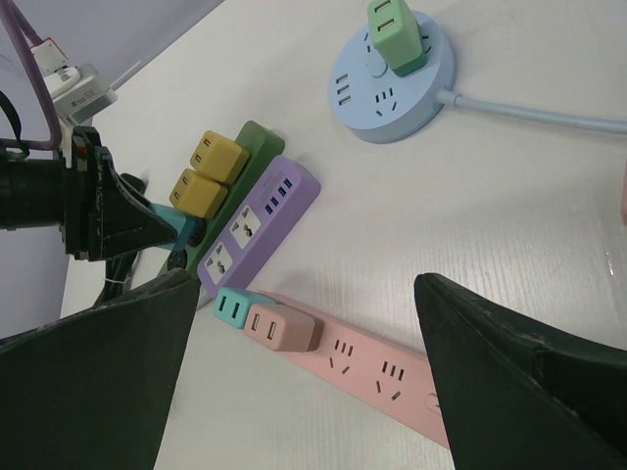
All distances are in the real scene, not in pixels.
How distant is the point at [199, 103] from the point at [505, 253]? No need to be exact. Don't use digits.
Answer:
forty-six centimetres
If you stretched a string from the point at [145, 350] straight to the point at [42, 416], how long would it be? No need to be exact. Don't use digits.
Answer:
four centimetres
Give me the difference in range between the point at [199, 103] and the point at [145, 350], the first being farther. No need to be exact. Don't use digits.
Answer:
forty-four centimetres
Quick one: depth of the point at [505, 253]? No need to be exact. Don't use digits.
Answer:
twenty-six centimetres
How far off is the point at [42, 416] from whoever took this picture? No need to be exact. Don't use digits.
Answer:
seven centimetres
Between the point at [269, 203] and the point at [475, 40], which is further from where the shot was taken?
Answer:
the point at [269, 203]
